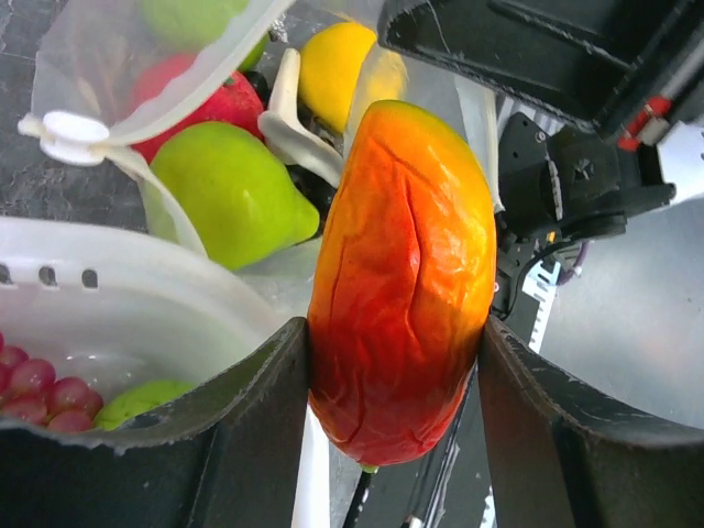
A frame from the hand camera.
deeper of the spot at pixel [85, 333] and the spot at pixel [330, 333] ... The spot at pixel [85, 333]
the spot at pixel [391, 360] depth ... 12.2 centimeters
the spot at pixel [657, 40] depth value ... 13.5 centimeters
the spot at pixel [348, 361] z-depth ... 12.6 centimeters
Euclidean distance the spot at pixel [85, 333] to the spot at pixel [391, 360] ... 19.8 centimeters
depth of the spot at pixel [237, 97] ... 27.0 centimeters
